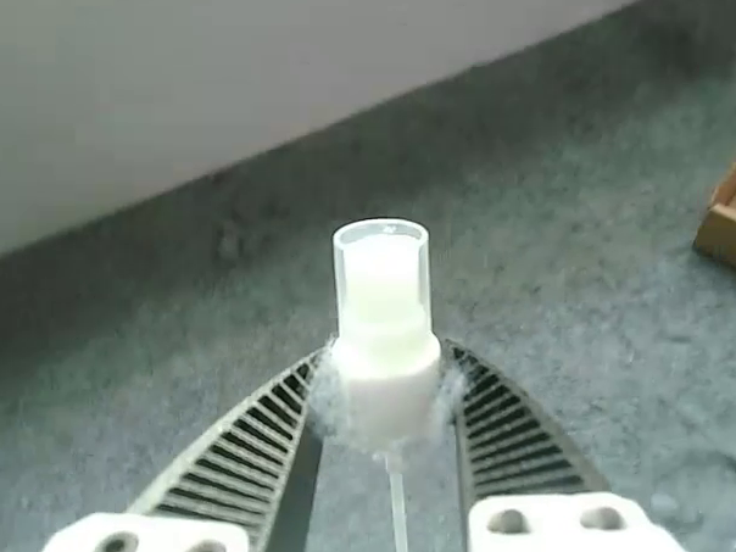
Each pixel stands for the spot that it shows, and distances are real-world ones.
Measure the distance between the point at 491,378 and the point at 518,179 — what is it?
1.055ft

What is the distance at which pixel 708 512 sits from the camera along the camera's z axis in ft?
0.91

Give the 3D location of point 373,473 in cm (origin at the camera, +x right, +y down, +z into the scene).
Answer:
(0.3, 11.4, 31.9)

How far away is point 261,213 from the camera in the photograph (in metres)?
0.44

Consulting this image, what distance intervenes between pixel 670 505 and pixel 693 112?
0.925 ft

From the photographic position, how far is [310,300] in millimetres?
389

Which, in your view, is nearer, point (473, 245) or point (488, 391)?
point (488, 391)

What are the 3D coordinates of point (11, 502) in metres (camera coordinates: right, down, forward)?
(-0.229, 0.145, 0.352)

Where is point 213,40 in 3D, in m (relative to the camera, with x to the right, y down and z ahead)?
(-0.109, -0.166, 0.389)

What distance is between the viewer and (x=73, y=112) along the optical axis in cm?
39.8

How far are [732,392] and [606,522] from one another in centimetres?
28.4

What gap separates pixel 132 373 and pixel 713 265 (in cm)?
39.0

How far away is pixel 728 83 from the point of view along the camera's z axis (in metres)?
0.42

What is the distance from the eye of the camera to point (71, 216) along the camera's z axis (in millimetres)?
464

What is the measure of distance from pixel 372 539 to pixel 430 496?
3.9 centimetres

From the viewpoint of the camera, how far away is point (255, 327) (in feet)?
1.26

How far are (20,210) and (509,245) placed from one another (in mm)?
387

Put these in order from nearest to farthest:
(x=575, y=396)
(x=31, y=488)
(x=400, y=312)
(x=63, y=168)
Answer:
1. (x=400, y=312)
2. (x=575, y=396)
3. (x=31, y=488)
4. (x=63, y=168)

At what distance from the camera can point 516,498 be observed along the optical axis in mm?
81

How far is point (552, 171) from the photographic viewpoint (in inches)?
15.99

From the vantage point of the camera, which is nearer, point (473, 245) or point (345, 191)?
point (473, 245)

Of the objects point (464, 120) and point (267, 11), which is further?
point (464, 120)

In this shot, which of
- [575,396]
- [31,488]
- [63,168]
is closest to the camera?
[575,396]
